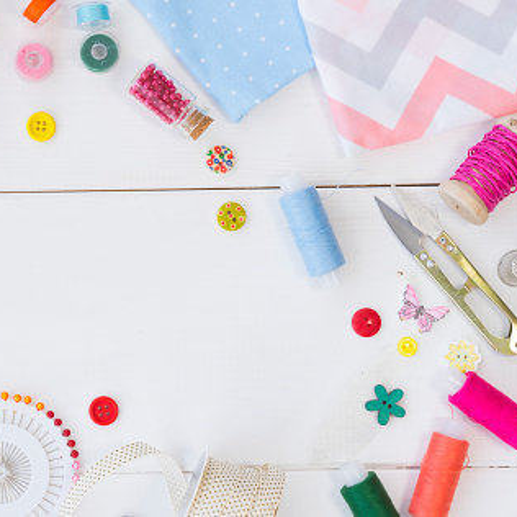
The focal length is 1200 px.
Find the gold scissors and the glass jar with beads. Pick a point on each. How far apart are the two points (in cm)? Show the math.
Gold scissors: pixel (429, 265), depth ≈ 61.8 cm
Glass jar with beads: pixel (169, 100), depth ≈ 60.9 cm
Gap in the image plane ≈ 15.9 cm
Depth gap = 61.8 - 60.9 = 0.9 cm
Distance = √(gap in the image plane² + depth gap²) = √(15.9² + 0.9²) = 15.9 cm
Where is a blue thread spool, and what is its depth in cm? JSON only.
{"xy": [311, 231], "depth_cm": 60.5}
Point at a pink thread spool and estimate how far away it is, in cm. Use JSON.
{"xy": [493, 409], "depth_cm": 60.9}
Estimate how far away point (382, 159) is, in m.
0.624
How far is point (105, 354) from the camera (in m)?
0.622
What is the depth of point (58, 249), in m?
0.621
